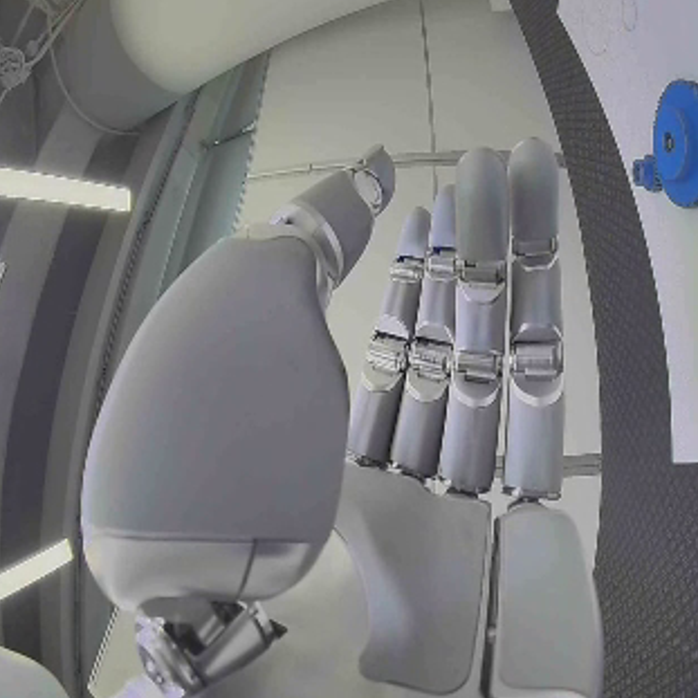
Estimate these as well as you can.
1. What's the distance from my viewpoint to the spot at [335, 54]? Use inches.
52.9 in.
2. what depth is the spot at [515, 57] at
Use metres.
1.016 m.
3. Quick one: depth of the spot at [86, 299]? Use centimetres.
130.5 cm.
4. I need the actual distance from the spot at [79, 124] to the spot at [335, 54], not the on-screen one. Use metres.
1.745 m.
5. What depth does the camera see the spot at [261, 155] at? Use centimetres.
139.6 cm.
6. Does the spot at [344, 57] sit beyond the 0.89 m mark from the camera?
Yes.
